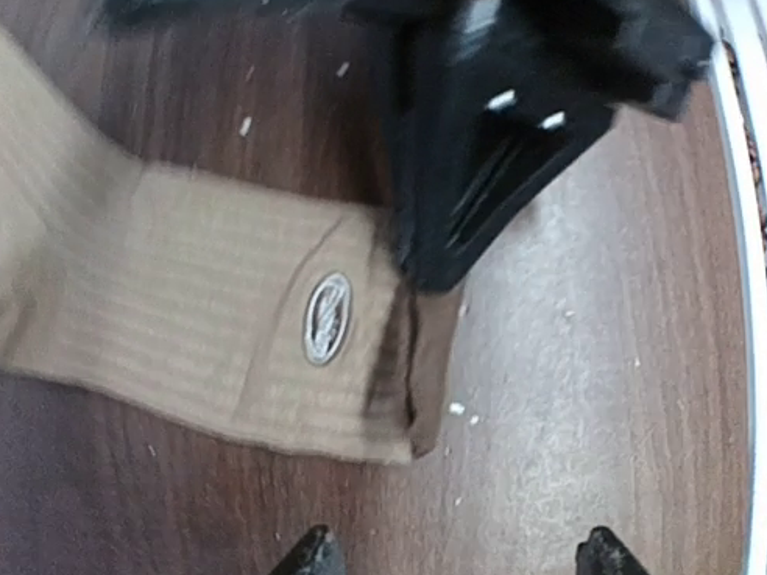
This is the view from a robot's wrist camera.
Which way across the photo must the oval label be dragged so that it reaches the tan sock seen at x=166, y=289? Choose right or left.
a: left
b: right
a
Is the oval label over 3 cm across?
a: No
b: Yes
a
